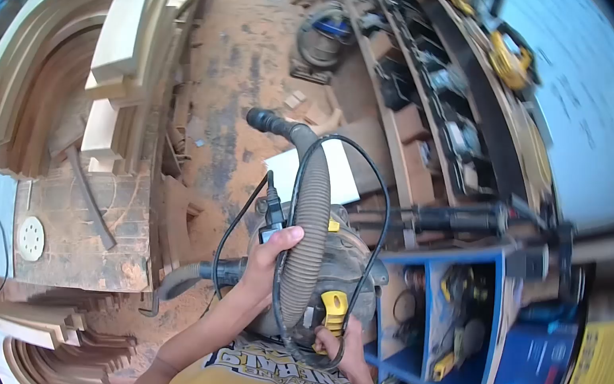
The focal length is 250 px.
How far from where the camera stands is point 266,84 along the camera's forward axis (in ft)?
5.348

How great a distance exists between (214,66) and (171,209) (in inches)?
46.74

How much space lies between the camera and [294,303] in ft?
0.888

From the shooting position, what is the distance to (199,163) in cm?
132.0

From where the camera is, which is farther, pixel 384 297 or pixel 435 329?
pixel 384 297

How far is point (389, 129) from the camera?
106.9cm

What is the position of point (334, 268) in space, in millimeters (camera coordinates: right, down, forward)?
(50, 133, 416)

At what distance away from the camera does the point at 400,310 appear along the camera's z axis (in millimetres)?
804

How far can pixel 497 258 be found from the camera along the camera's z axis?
16.18 inches

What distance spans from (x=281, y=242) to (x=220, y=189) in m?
1.205

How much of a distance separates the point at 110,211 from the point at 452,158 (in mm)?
1003

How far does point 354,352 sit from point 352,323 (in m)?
0.049

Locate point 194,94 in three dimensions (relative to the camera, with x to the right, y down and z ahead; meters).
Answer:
(-0.697, -0.638, 1.358)

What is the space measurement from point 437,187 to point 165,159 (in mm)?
1171

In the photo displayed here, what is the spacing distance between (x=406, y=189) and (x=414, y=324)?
554mm

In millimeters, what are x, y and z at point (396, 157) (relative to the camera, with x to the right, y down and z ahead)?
(398, -159, 1037)

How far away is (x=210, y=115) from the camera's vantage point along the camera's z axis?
1408mm

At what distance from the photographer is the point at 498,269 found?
0.399 m

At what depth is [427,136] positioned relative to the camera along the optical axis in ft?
2.930
